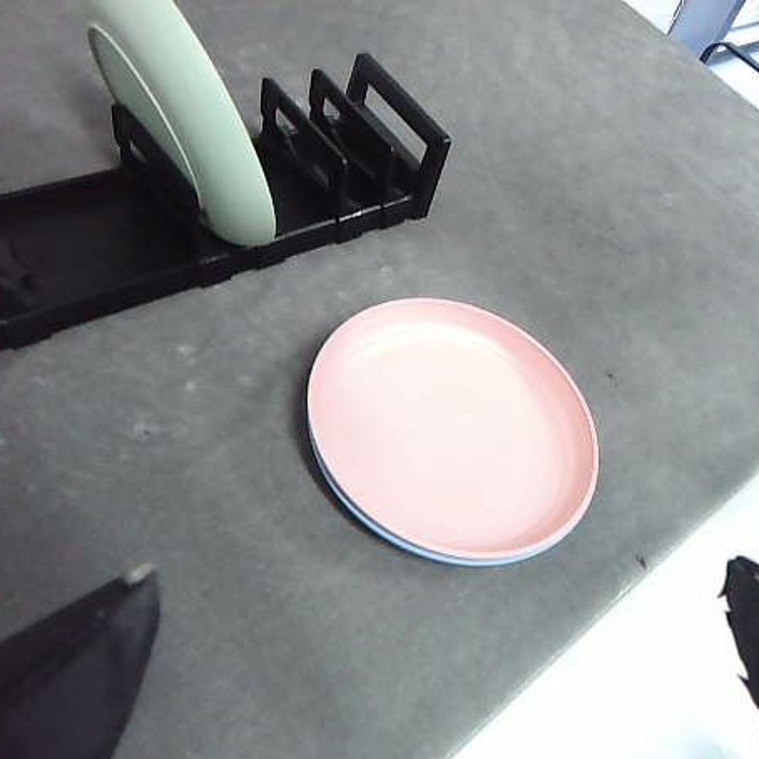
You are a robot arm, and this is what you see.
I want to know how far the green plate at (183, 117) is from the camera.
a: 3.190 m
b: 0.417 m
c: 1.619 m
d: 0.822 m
b: 0.417 m

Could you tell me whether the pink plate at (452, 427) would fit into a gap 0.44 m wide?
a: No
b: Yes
b: Yes

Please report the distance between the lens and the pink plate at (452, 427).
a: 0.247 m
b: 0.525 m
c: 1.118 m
b: 0.525 m

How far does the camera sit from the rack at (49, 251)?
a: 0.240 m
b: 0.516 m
b: 0.516 m

